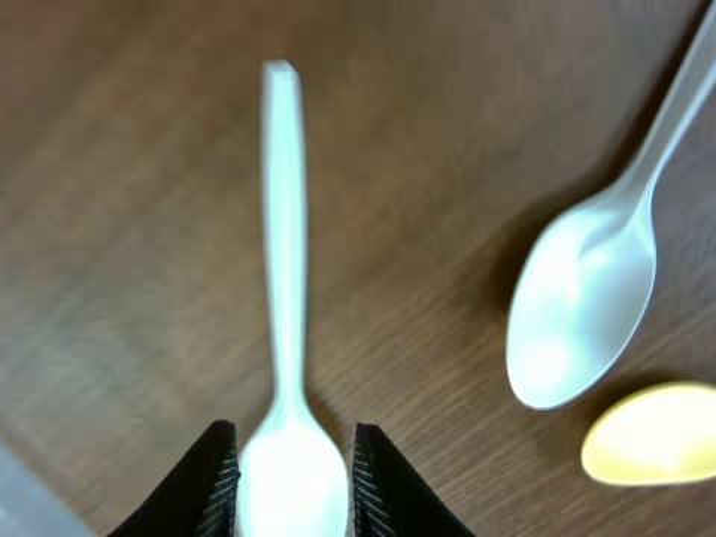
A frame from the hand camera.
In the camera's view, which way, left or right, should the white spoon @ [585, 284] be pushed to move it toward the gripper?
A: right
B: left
B
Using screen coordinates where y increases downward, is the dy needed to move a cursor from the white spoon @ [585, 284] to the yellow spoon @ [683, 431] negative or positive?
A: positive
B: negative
A
